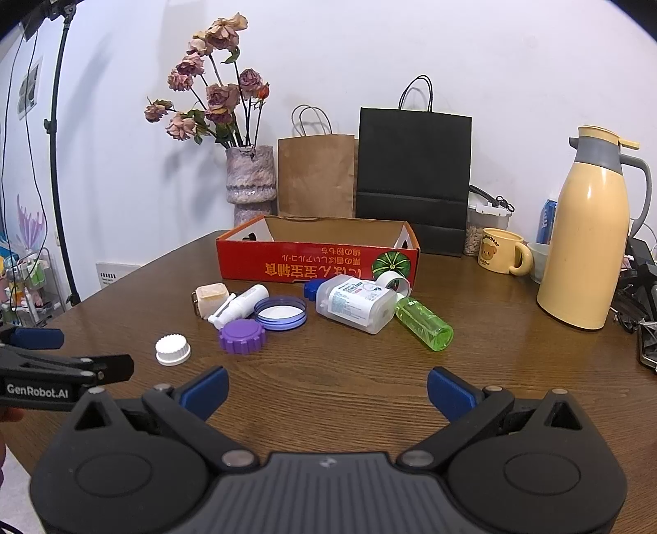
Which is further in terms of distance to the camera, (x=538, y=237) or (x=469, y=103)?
(x=538, y=237)

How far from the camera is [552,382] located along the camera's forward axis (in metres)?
0.266

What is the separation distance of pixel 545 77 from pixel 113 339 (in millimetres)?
1107

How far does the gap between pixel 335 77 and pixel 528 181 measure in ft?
1.923

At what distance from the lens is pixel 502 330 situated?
14.56 inches

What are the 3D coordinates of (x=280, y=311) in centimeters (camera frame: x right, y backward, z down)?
(-6.6, -40.9, 1.9)

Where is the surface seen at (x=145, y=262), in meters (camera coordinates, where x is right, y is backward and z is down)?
(-0.734, -1.057, -0.137)

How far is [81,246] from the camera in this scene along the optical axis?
3.697 ft

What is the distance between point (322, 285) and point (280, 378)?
0.140 meters

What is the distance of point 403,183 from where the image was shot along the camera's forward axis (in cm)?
63.9

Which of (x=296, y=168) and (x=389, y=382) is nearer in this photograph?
(x=389, y=382)

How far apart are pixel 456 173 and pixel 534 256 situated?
24.9 cm

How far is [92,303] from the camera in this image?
1.387 ft

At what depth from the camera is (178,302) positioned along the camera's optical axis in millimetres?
435

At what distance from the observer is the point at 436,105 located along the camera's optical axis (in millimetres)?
635

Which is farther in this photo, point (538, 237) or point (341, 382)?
point (538, 237)

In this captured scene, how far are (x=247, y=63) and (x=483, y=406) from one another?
0.972 meters

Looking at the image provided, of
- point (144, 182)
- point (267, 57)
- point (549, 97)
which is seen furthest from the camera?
point (144, 182)

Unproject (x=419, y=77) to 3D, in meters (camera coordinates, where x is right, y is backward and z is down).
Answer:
(0.224, -0.594, -0.547)

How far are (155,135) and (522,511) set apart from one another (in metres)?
1.183

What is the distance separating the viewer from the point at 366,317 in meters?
0.350

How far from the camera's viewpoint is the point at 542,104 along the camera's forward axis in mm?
544

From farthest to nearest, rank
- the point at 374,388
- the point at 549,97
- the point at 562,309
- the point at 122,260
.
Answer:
1. the point at 122,260
2. the point at 549,97
3. the point at 562,309
4. the point at 374,388
